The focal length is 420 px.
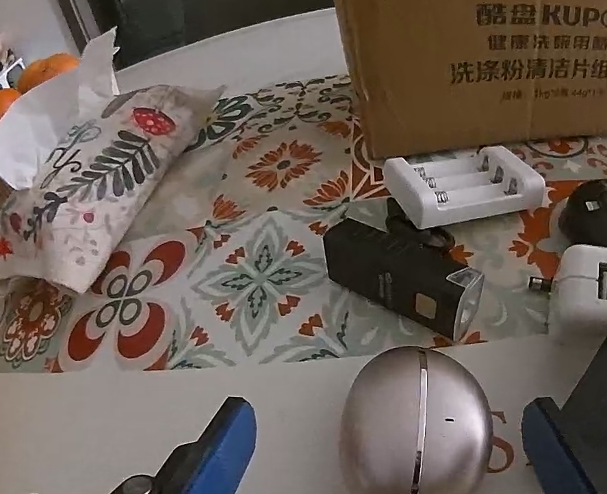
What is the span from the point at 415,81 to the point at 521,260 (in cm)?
11.0

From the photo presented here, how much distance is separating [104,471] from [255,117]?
0.944ft

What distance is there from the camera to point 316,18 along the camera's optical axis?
21.73 inches

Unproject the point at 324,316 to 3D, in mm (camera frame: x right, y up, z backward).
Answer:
(9, -31, -190)

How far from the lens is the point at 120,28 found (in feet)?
4.808

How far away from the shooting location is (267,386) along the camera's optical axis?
0.174 m

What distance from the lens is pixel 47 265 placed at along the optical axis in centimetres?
21.9

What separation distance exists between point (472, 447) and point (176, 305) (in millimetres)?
168

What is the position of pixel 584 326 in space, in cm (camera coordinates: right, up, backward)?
(9.4, -2.5, -11.7)

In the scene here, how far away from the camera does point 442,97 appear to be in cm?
21.5

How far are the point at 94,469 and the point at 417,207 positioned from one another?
0.660 feet

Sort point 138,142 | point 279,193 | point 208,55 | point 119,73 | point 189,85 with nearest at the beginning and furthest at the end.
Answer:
point 279,193 < point 138,142 < point 189,85 < point 208,55 < point 119,73

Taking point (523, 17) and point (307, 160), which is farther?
point (307, 160)

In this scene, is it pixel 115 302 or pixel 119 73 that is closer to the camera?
pixel 115 302

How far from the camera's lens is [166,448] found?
166 millimetres

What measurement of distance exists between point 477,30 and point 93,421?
11.06 inches

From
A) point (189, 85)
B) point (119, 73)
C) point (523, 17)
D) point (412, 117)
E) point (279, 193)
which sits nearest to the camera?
point (523, 17)

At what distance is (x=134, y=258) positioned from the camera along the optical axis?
10.35 inches

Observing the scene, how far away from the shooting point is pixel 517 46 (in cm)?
18.8

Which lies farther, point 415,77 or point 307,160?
point 307,160

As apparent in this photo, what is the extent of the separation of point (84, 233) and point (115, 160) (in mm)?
60

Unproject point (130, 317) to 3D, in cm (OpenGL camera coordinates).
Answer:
(-10.2, -3.7, -22.7)

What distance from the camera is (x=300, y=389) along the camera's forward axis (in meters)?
0.169
